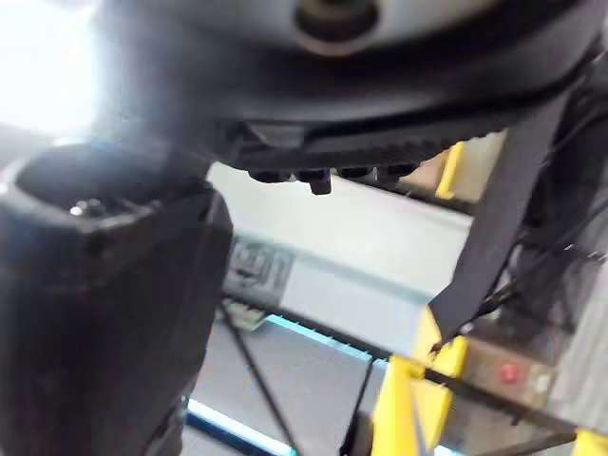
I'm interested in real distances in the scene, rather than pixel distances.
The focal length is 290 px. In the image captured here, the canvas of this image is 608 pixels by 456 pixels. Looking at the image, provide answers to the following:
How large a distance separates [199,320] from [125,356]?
0.018 meters

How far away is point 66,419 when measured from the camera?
1.67 inches

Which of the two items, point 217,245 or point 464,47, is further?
point 217,245

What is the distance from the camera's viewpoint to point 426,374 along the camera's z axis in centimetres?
80.3

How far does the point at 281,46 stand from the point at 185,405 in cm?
8.0

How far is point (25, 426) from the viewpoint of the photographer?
4.0cm

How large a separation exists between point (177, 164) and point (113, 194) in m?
0.012

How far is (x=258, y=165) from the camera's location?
6.2 cm

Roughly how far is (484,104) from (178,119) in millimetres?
54

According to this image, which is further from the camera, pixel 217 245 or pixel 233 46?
pixel 217 245

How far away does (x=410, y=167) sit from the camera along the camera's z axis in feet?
0.268

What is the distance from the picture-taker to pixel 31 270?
3.8 centimetres

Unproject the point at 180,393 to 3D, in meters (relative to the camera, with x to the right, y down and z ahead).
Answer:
(-0.031, 0.037, 0.066)

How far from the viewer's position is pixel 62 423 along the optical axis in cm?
4.2

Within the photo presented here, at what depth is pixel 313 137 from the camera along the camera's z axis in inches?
2.17

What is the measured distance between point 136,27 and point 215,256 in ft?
0.140

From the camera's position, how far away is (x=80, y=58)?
0.039m

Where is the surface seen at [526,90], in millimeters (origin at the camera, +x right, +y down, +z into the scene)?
(37, -25, 49)

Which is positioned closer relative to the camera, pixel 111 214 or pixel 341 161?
pixel 111 214

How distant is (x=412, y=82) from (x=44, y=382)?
72 millimetres

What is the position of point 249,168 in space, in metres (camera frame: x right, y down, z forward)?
(-0.014, -0.015, 0.063)
